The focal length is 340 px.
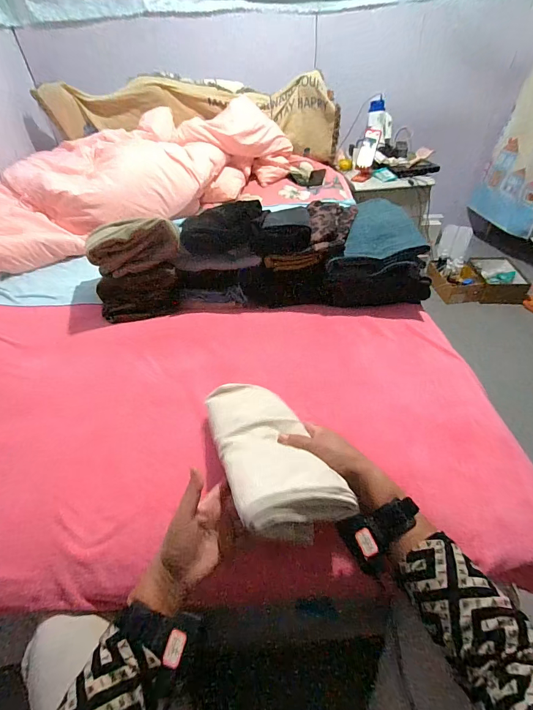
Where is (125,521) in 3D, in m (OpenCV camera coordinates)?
(-0.213, 0.251, 0.513)

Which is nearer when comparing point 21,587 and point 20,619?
point 21,587

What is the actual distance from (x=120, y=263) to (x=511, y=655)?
95.9 cm

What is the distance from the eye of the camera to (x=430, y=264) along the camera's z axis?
6.220 feet

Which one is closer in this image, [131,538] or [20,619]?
[131,538]

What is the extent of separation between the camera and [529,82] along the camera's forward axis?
1760 mm

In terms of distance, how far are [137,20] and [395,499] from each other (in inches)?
91.93

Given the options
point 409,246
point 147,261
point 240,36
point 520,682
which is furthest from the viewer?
point 240,36

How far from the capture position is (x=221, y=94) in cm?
165.5

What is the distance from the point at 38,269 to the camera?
1.14 meters

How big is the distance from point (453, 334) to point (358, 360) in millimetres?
1453

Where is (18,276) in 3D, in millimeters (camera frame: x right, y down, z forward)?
(-796, -252, 1091)

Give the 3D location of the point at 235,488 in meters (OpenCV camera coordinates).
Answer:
(-0.037, 0.158, 0.404)

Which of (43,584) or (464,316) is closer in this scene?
(43,584)

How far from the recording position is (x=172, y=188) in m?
1.34

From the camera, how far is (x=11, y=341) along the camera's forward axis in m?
0.85

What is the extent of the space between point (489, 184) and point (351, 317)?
6.182 feet

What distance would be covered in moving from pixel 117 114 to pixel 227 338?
5.002ft

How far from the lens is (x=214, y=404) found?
0.60m

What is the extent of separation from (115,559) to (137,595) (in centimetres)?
12.4

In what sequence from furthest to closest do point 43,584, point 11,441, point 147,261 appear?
point 147,261, point 11,441, point 43,584

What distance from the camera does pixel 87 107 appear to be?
1627 millimetres

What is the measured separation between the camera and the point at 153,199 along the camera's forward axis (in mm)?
1323
